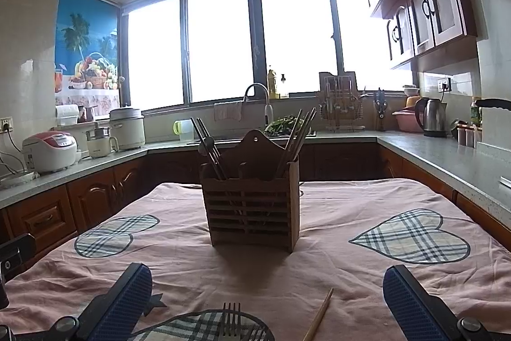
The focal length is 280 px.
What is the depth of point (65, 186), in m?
1.041
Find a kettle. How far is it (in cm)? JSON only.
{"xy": [434, 107], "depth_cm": 135.8}
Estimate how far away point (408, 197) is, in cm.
60.1
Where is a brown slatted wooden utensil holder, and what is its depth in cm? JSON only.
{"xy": [248, 210], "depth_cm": 43.2}
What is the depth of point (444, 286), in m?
0.275
